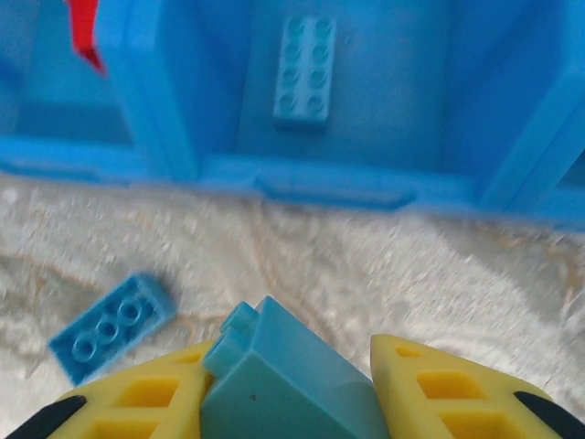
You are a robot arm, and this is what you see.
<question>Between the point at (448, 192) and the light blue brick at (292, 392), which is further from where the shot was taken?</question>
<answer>the point at (448, 192)</answer>
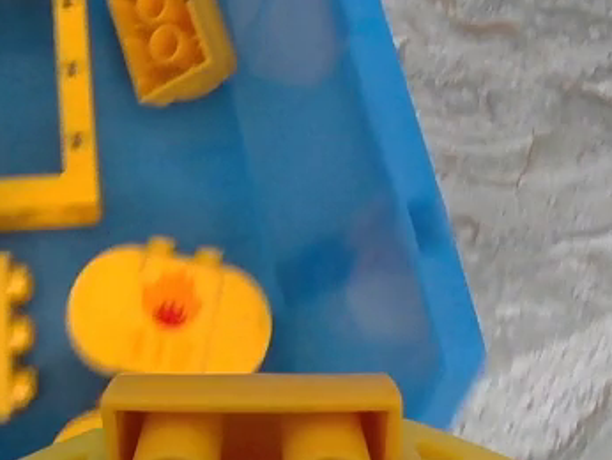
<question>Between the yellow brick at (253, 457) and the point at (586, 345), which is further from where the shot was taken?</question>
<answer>the point at (586, 345)</answer>
